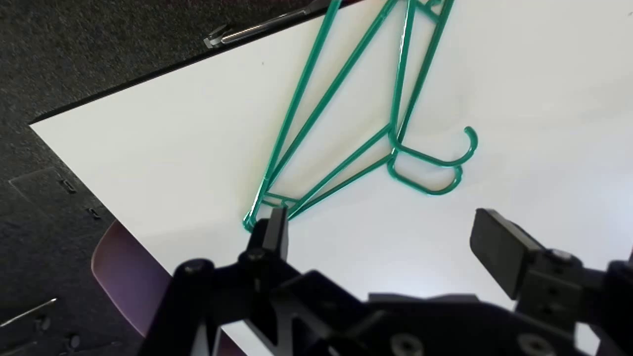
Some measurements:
Operator: Now determine: point x=607, y=84 or point x=231, y=258, which is farther from the camera?
Robot: point x=231, y=258
Operator: How far away does point x=191, y=242 sit from the point where this was shot (inches)? Round it. Just the number.
Robot: 20
Operator: depth of point x=347, y=271
Use inches. Round it. Just the number.
Robot: 22
